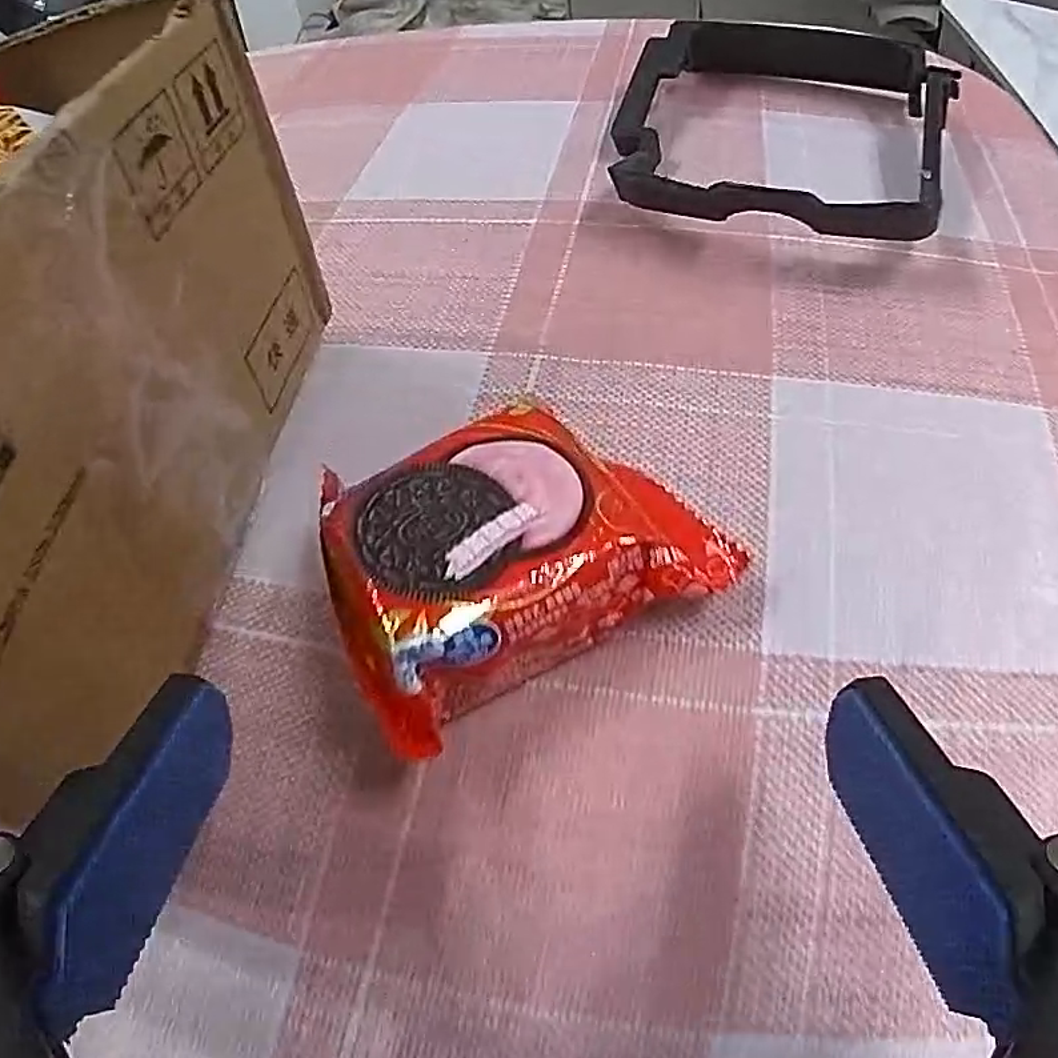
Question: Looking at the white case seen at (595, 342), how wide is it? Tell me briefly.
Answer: I can't answer that: there isn't a white case in the photo.

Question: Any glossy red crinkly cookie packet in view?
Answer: yes

